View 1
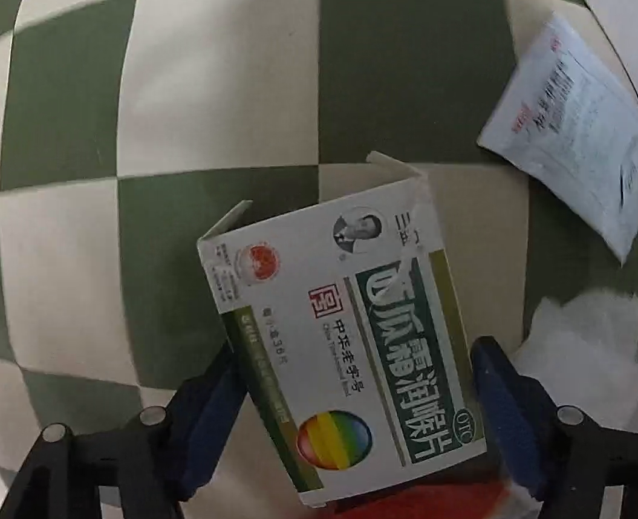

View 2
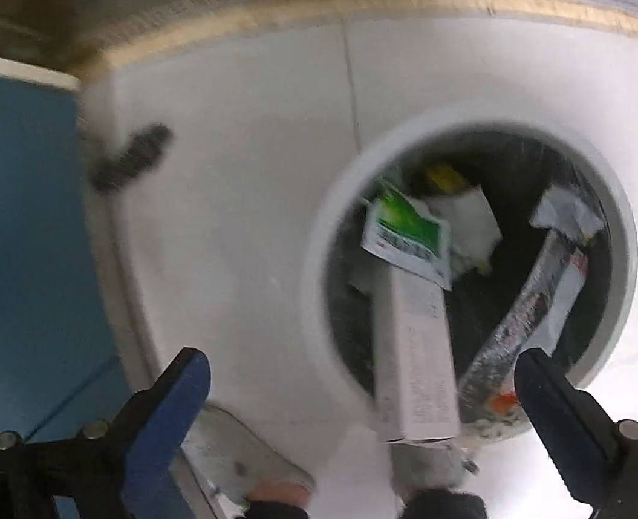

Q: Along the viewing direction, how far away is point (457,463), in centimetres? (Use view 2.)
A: The camera is 48.1 centimeters from point (457,463).
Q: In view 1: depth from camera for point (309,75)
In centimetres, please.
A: 11.6 centimeters.
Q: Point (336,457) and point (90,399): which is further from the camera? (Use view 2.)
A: Point (336,457) is further.
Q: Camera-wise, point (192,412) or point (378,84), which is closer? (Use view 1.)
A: Point (192,412) is in front.
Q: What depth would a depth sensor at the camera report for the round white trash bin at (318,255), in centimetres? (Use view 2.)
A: It's roughly 27.0 centimeters from the lens.
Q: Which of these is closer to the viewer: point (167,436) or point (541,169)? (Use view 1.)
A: Point (167,436), it seems.
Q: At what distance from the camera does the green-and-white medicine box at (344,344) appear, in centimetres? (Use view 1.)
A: That's 9.8 centimeters.
